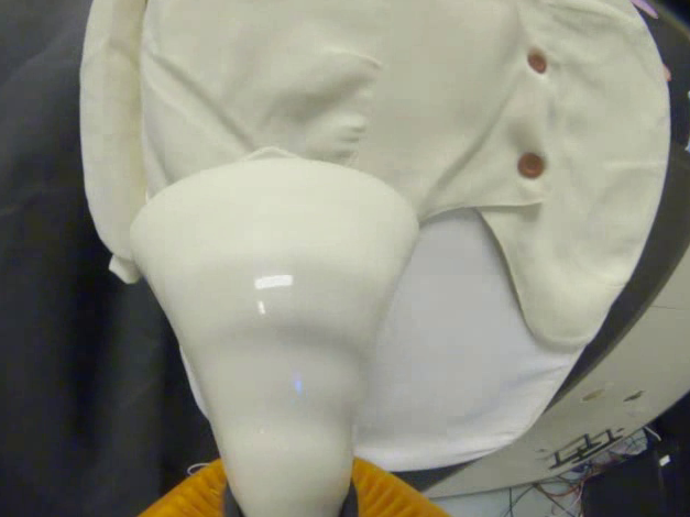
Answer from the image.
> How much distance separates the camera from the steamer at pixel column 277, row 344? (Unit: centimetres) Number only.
10.0
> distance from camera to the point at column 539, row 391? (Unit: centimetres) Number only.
26.1
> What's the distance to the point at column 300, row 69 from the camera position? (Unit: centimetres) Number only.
16.1
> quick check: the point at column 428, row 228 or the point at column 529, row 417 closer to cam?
point at column 428, row 228
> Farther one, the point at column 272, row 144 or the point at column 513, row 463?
point at column 513, row 463
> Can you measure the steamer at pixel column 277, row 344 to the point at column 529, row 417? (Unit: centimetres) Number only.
28.6
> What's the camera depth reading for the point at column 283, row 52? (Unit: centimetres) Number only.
15.7
